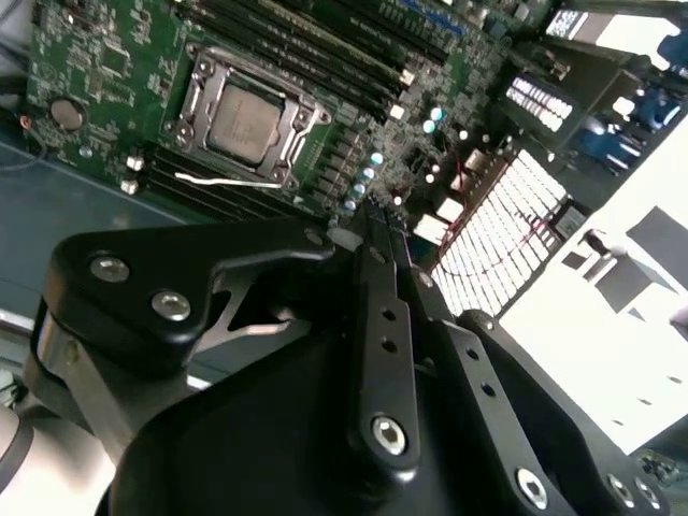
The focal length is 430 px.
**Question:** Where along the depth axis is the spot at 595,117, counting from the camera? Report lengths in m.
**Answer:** 0.182 metres.

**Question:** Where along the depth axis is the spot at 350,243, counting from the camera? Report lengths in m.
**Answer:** 0.130 metres.

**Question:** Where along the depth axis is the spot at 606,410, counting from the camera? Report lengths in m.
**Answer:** 0.473 metres.

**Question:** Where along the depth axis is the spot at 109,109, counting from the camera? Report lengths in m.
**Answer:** 0.294 metres.

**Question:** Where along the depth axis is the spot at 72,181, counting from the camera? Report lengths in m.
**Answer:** 0.308 metres.

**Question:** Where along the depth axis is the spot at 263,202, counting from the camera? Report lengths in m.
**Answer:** 0.326 metres.

